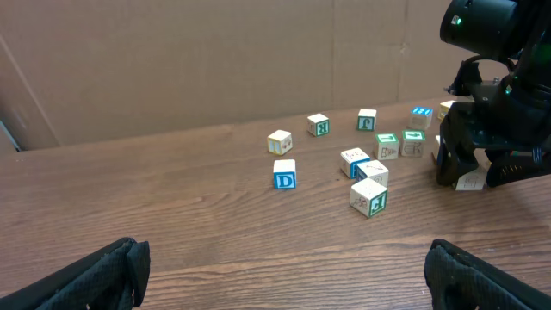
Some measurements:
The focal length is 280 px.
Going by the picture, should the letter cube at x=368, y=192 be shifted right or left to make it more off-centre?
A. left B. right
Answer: B
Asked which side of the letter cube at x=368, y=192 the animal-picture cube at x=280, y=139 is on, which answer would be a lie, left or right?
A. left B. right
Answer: B
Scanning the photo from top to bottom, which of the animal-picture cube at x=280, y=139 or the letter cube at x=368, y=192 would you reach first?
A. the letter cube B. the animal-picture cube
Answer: B
